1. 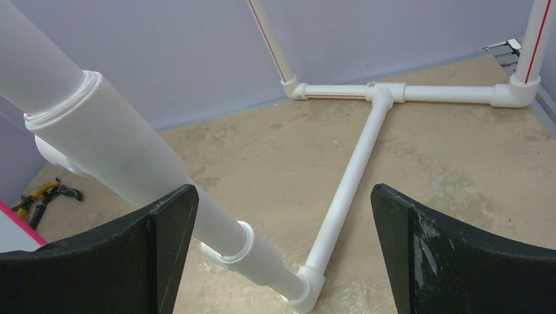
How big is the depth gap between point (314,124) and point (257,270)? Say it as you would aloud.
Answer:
Thirty-two centimetres
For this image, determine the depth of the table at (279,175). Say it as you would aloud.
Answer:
Fifty centimetres
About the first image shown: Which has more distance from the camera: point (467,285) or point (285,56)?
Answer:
Point (285,56)
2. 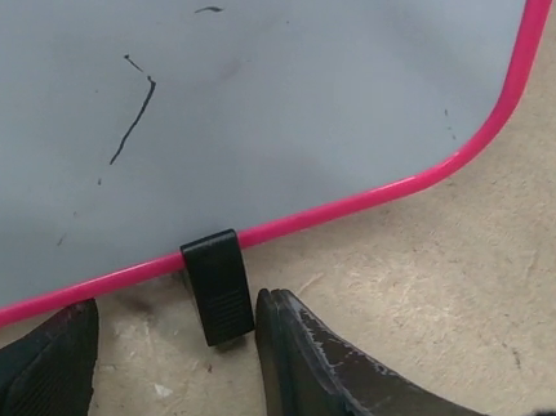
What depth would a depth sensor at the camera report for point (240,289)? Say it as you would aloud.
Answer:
Thirteen centimetres
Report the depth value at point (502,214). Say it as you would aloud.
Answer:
Seventeen centimetres
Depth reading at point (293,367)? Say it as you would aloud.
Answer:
Ten centimetres
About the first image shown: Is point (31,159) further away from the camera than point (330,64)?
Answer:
Yes
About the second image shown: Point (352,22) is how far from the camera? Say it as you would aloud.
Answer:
Eleven centimetres
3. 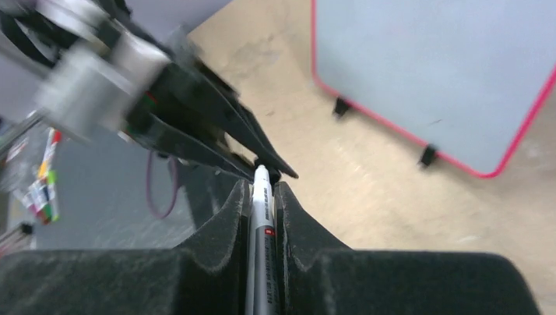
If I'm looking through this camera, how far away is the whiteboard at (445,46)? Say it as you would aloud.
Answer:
Thirty-five centimetres
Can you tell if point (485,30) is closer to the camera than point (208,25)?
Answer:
Yes
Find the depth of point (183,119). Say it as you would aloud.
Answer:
Twenty-three centimetres
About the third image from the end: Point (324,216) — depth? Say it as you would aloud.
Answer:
Forty-two centimetres
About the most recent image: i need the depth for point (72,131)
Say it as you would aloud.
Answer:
Sixteen centimetres
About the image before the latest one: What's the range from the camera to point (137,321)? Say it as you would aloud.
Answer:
Fifteen centimetres
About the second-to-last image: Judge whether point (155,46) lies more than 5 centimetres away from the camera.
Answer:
Yes
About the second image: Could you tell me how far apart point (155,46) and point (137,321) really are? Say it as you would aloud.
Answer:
Eight centimetres
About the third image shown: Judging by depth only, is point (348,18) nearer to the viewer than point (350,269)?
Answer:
No
